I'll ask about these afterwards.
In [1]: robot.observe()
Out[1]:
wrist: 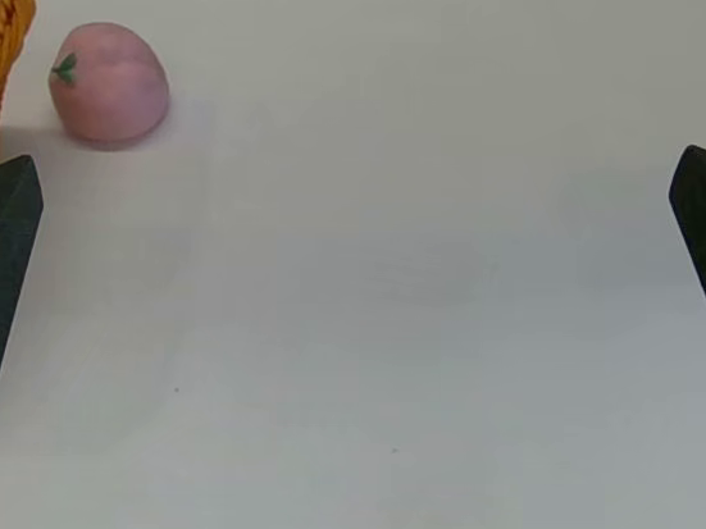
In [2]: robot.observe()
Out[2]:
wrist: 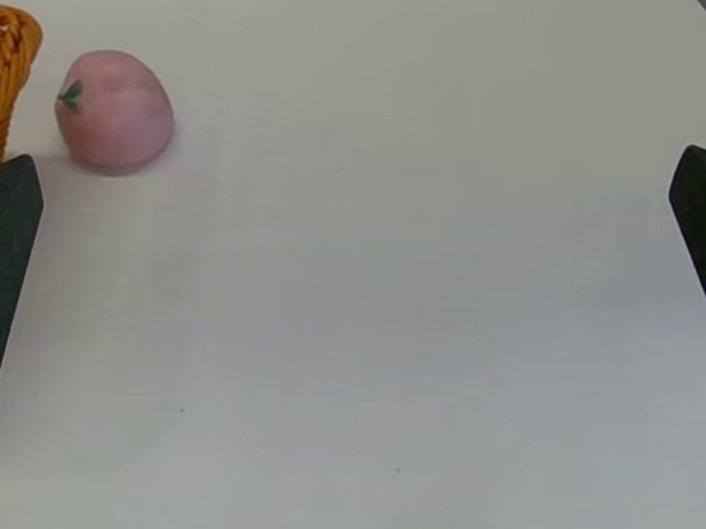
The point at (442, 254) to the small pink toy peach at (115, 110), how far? 173 mm
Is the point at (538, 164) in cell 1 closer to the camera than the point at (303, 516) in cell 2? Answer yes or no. no
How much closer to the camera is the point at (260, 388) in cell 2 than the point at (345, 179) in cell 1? 82 mm
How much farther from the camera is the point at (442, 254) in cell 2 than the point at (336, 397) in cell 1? 72 mm
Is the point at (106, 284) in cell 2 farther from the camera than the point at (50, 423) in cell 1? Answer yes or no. yes
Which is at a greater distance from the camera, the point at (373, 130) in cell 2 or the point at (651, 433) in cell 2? the point at (373, 130) in cell 2
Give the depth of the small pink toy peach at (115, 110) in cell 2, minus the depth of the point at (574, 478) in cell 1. 105 mm
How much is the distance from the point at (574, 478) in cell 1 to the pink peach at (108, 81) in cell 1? 270 mm
